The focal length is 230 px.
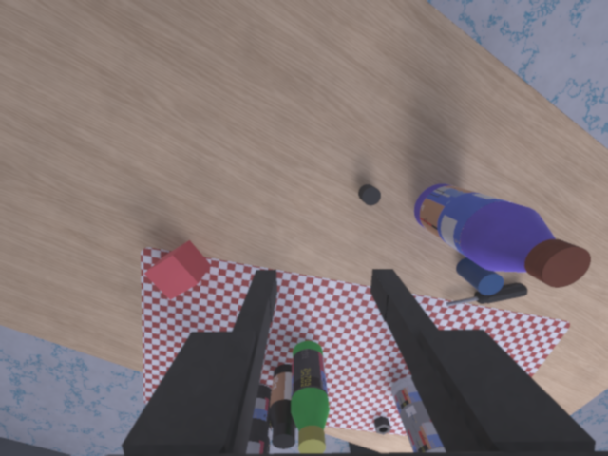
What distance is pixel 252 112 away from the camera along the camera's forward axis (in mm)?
250

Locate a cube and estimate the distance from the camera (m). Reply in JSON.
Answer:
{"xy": [179, 270], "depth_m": 0.264}

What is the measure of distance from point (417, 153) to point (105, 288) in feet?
1.431

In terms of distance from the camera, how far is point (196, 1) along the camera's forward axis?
217 mm

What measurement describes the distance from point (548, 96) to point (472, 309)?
1.088 meters

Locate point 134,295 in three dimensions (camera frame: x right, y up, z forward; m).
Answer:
(-0.235, -0.094, 0.325)

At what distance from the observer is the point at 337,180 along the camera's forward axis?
277 mm

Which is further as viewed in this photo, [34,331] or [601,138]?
[601,138]

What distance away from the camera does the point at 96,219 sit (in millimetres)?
287

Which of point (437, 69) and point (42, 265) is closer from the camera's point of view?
point (437, 69)

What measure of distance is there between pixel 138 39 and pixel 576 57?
4.574 feet

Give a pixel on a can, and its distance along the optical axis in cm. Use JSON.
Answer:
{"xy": [260, 423], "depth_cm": 33.3}

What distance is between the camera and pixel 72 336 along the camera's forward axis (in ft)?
1.138

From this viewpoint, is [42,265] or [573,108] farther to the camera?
[573,108]

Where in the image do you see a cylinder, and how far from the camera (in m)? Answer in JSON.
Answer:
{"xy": [480, 276], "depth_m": 0.282}

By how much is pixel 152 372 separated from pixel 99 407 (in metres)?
1.703

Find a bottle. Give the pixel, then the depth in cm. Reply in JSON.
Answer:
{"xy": [500, 235], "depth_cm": 17.8}

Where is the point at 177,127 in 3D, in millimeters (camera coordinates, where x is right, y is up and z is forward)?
(-137, 108, 253)

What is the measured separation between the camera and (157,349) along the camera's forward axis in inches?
14.12

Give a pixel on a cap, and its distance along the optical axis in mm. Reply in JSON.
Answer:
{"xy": [370, 195], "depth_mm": 263}

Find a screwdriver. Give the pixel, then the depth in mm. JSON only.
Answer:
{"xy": [502, 294], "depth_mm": 317}

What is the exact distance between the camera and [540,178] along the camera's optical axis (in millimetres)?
282

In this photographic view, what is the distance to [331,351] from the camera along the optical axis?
36.9cm
